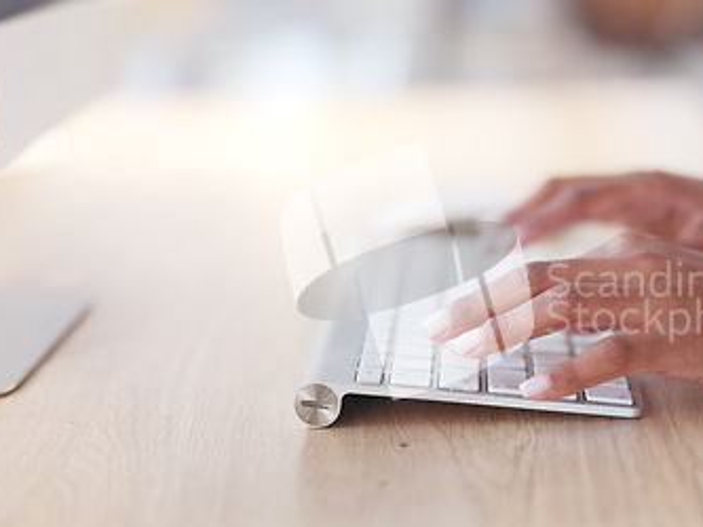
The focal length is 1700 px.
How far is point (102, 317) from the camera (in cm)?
79.9
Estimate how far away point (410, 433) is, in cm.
66.2
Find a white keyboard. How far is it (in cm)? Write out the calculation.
Pixel: (427, 361)
Endpoints: (321, 332), (630, 386)
Span in pixels = √((630 - 321)² + (386 - 332)²) = 314 px
Real span ≈ 12.6 cm
Distance from the camera = focal length · real span / span in pixels = 1700 · 12.6 / 314 = 68.2 cm
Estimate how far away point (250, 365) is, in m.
0.736
